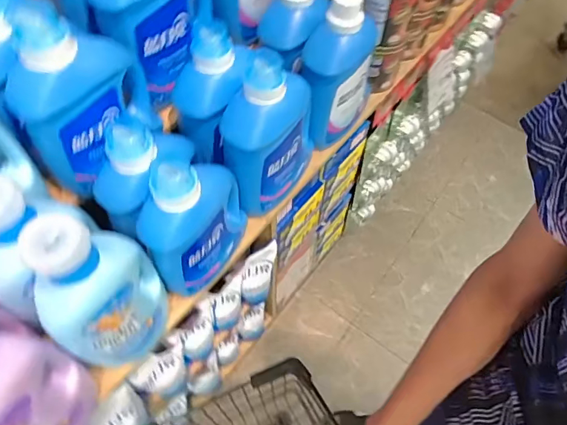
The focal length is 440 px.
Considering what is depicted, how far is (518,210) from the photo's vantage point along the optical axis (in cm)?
168.9

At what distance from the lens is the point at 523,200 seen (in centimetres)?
170.5

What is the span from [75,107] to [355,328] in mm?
1103

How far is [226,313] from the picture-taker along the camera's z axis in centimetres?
93.8

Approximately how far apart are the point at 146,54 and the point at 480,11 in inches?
44.43

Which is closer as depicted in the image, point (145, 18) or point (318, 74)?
point (145, 18)

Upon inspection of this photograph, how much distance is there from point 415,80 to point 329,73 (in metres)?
0.482

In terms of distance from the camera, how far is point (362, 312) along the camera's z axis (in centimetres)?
145.0

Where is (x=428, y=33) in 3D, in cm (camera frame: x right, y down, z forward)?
(36.7, -45.2, 108.4)

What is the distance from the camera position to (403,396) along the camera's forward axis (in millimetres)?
474

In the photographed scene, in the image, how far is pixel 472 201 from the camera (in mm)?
1692

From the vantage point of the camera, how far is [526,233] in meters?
0.375

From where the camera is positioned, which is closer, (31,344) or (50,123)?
(31,344)

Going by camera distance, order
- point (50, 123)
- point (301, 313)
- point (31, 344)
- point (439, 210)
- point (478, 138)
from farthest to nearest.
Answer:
point (478, 138), point (439, 210), point (301, 313), point (50, 123), point (31, 344)

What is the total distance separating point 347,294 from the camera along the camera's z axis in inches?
58.08

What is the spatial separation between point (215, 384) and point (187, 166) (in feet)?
2.737

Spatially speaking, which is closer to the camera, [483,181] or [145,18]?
[145,18]

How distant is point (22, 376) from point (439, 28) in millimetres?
1134

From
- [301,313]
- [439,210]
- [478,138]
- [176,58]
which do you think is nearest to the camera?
[176,58]

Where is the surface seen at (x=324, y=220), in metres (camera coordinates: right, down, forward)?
(0.113, 0.020, 1.174)

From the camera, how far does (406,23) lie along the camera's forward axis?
86.3 cm

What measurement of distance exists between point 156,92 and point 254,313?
2.211 ft

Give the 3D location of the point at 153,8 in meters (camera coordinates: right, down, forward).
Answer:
(-0.188, -0.297, 0.650)
